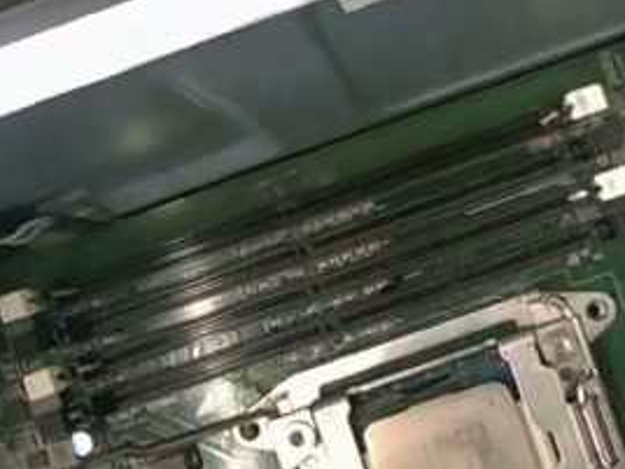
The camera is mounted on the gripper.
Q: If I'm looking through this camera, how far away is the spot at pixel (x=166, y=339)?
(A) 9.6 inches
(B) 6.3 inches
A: (A) 9.6 inches
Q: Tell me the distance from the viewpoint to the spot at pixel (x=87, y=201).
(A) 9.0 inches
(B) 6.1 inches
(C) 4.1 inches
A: (A) 9.0 inches
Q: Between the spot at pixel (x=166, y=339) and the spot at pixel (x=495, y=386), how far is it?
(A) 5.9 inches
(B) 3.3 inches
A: (B) 3.3 inches
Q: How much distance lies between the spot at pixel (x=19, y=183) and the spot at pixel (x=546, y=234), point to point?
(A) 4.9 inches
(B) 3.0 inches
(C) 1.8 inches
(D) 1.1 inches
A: (A) 4.9 inches
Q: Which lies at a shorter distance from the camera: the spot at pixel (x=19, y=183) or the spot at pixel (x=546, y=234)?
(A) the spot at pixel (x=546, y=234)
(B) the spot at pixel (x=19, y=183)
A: (B) the spot at pixel (x=19, y=183)
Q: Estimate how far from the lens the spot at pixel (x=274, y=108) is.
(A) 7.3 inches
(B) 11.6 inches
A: (A) 7.3 inches
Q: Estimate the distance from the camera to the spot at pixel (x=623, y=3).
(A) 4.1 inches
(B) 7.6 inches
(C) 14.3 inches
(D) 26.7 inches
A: (B) 7.6 inches
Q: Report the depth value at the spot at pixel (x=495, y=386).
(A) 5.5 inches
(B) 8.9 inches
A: (B) 8.9 inches
